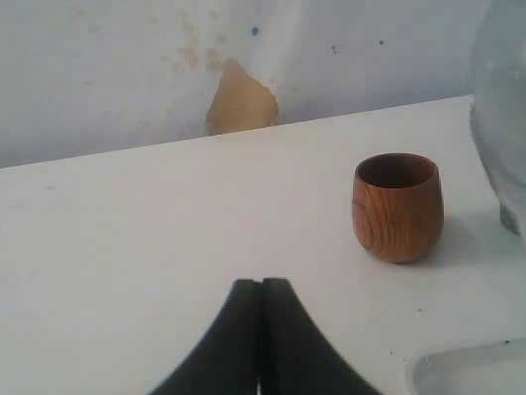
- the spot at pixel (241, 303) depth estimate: 10.1 centimeters
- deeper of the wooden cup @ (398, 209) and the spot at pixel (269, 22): the spot at pixel (269, 22)
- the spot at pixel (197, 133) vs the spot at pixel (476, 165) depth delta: 21.5 centimeters
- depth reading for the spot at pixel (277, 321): 9.5 centimeters
